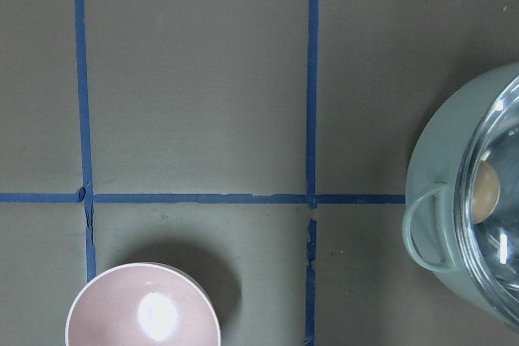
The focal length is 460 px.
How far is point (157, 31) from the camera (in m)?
0.47
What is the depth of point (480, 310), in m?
0.50
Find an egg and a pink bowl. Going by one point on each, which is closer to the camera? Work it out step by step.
Egg: pixel (485, 196), depth ≈ 40.9 cm
Pink bowl: pixel (146, 312), depth ≈ 49.9 cm
Comparison: 40.9 < 49.9
Closer: egg
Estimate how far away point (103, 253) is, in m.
0.50
